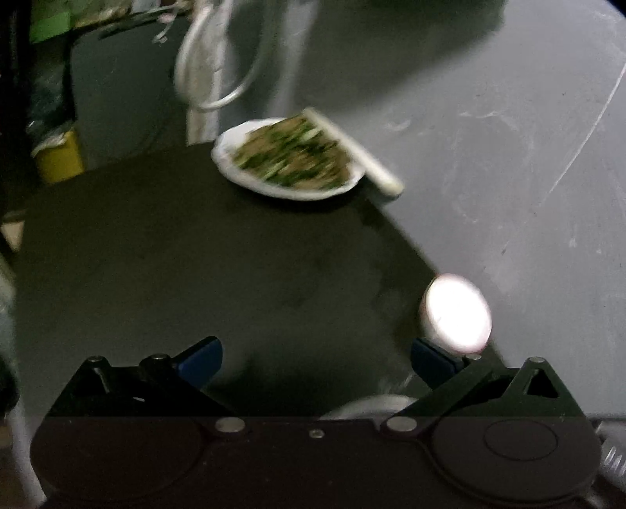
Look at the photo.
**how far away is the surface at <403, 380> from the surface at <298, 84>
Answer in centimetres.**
49 cm

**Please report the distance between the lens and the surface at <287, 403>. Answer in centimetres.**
22 cm

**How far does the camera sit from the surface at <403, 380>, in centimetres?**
25 cm

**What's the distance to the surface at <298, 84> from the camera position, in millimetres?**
454 mm

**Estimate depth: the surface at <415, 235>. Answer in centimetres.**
37 cm

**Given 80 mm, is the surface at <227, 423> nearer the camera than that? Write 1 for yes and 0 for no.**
1

